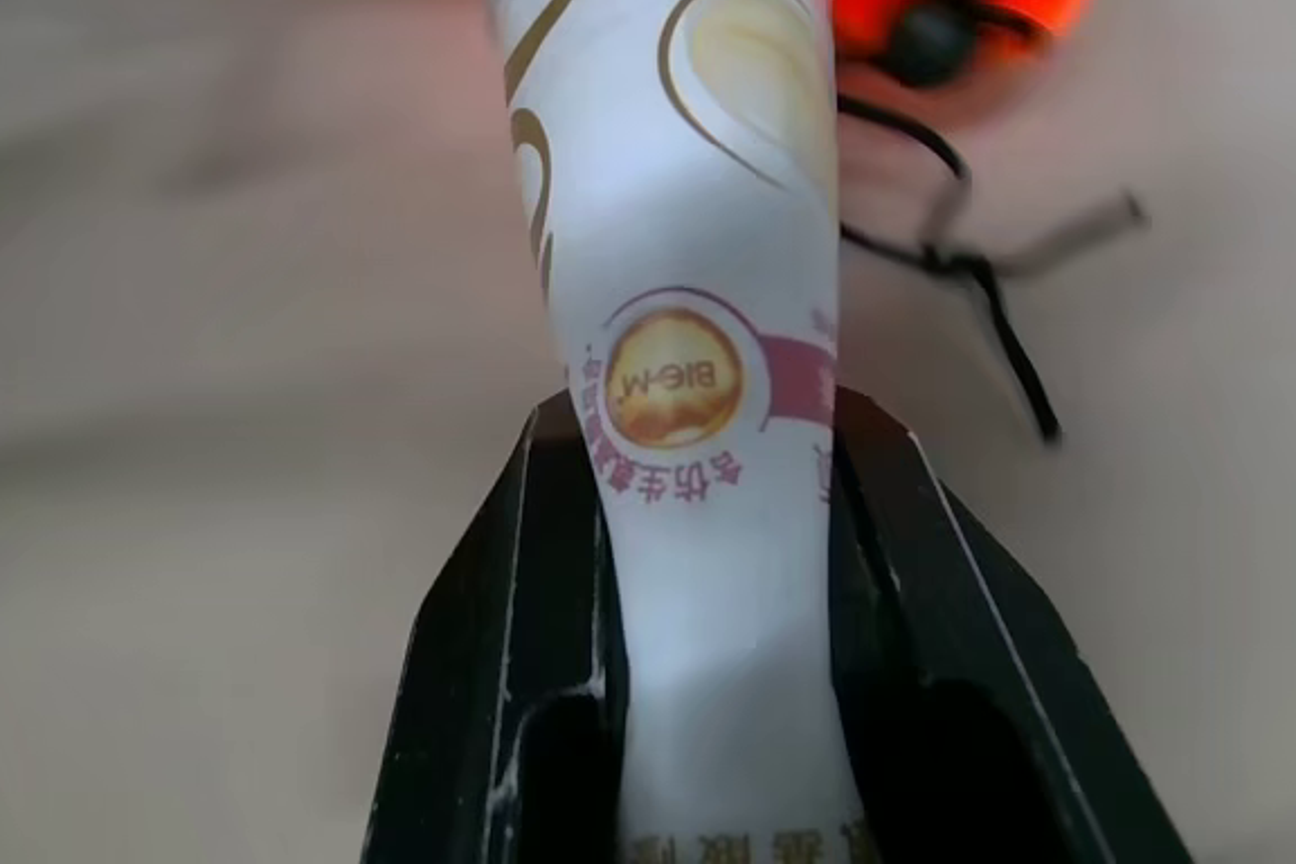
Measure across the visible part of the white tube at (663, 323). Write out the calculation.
True size: about 2.2 cm
Endpoints: (555, 328), (836, 317)
Size in pixels = sqrt((836 - 555)^2 + (328 - 317)^2) = 281 px
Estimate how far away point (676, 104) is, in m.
0.07
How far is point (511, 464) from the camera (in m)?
0.07
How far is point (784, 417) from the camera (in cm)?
6.4
